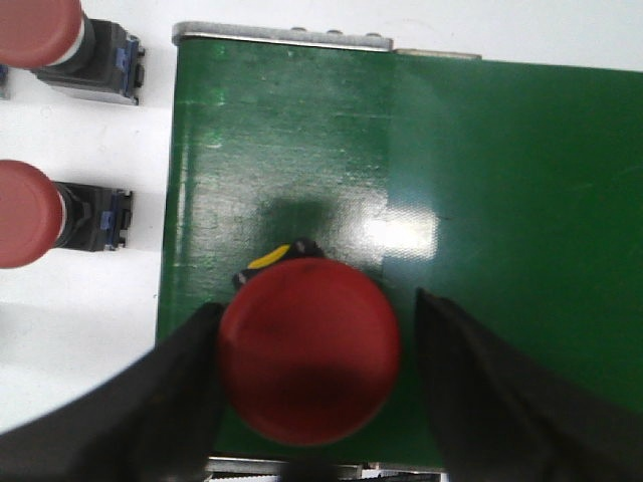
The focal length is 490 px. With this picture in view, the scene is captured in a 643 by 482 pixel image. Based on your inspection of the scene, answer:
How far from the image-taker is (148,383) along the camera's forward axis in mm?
81

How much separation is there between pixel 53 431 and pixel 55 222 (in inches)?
4.83

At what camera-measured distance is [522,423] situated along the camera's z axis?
77 mm

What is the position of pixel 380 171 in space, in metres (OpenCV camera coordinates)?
(0.021, -0.017, 0.179)

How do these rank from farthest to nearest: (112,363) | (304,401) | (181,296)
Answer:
(112,363) → (181,296) → (304,401)

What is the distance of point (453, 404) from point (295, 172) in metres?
0.100

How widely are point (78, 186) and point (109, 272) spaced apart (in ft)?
0.180

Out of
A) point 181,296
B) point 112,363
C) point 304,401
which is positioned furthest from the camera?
point 112,363

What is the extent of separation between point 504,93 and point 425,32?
8.7 centimetres

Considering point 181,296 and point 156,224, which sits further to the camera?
point 156,224

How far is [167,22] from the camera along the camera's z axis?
24.6 centimetres

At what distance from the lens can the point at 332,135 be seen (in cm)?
17.9

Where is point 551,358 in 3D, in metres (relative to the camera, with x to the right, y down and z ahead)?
(0.082, 0.051, 0.179)

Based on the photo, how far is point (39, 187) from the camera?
17.0cm

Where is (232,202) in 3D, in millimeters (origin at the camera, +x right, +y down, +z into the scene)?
(-33, -6, 178)

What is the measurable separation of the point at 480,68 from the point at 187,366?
0.145 meters

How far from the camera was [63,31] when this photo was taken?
6.78 inches

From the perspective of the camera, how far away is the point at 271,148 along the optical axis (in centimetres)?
17.8

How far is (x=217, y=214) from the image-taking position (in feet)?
0.584

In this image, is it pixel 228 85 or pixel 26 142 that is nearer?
pixel 228 85

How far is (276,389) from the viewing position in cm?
10.4

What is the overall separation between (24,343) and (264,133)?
0.551 ft

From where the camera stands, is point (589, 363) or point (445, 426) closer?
point (445, 426)
